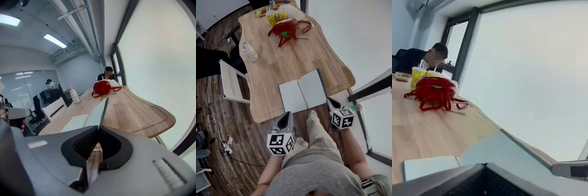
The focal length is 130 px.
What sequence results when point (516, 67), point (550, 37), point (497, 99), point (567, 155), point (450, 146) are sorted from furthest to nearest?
point (497, 99), point (516, 67), point (550, 37), point (567, 155), point (450, 146)

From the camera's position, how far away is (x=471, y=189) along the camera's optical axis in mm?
85

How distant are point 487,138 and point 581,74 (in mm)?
684

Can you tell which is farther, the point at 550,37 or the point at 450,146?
the point at 550,37

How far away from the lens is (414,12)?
2.537m

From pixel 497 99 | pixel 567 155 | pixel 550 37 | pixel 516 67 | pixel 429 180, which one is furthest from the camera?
pixel 497 99

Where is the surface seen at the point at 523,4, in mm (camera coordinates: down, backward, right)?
(-883, -1101, 332)

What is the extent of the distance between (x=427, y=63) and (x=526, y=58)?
3.270ft

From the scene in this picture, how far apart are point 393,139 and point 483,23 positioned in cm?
164.0

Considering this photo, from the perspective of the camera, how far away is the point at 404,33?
8.378 feet

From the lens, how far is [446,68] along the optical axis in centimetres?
206.5

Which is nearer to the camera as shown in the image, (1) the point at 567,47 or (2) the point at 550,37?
(1) the point at 567,47

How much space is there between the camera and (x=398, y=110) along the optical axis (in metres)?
0.499

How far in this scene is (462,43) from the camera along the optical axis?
165.7 cm

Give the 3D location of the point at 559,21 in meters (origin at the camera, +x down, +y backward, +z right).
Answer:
(-0.560, -0.867, 0.526)

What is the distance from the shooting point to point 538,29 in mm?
1005

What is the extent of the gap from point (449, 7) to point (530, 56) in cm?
153.0

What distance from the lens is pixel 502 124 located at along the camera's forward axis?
1.186m

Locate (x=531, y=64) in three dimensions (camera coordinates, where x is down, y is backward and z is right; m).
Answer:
(-0.261, -1.035, 0.328)

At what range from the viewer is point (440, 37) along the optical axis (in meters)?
2.243

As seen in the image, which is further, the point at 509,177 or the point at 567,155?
the point at 567,155

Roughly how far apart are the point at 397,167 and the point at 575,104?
904 millimetres

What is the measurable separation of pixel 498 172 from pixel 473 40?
1.772 m
